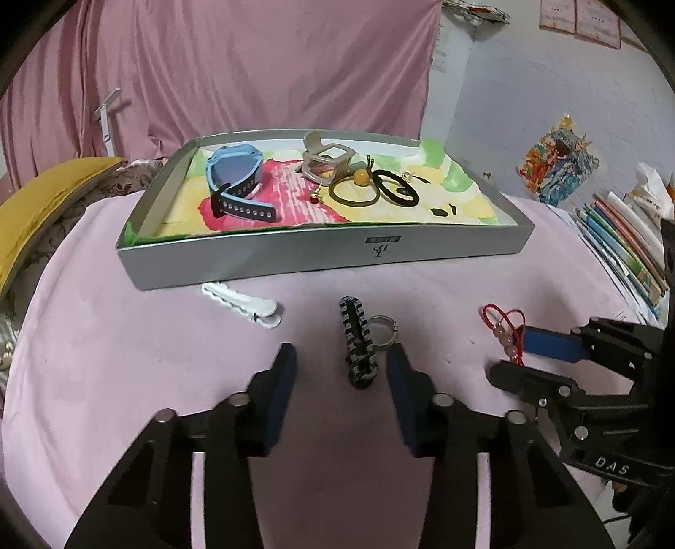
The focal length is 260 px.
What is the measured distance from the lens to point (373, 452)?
99 millimetres

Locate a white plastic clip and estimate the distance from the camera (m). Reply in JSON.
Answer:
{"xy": [240, 304], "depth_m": 0.139}

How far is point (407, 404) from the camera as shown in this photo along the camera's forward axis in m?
0.080

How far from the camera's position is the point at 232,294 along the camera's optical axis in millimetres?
144

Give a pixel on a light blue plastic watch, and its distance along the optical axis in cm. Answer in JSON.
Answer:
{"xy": [234, 172], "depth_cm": 21.7}

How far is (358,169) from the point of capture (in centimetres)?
25.5

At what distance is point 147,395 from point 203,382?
3.4 centimetres

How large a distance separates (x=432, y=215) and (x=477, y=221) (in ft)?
0.191

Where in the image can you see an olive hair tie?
(352,194)

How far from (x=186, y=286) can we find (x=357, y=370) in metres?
0.117

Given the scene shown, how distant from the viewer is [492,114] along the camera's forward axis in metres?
0.850

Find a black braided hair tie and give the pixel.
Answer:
(396,190)

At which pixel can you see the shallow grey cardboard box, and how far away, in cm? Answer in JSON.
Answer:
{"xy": [320, 260], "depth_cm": 16.0}

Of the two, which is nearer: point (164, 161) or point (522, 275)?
point (522, 275)

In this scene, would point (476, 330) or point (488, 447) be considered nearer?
point (488, 447)

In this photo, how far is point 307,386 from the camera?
11.8cm

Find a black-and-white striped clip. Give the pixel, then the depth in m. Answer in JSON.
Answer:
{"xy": [357, 341], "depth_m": 0.134}

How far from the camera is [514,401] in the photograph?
0.394 feet

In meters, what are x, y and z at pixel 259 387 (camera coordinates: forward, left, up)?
(0.084, 0.028, -0.036)

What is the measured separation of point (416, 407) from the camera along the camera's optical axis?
7.5 cm

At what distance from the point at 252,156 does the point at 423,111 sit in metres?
1.223

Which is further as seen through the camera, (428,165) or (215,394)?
(428,165)

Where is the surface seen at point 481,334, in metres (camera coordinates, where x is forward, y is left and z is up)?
(0.153, -0.095, -0.033)
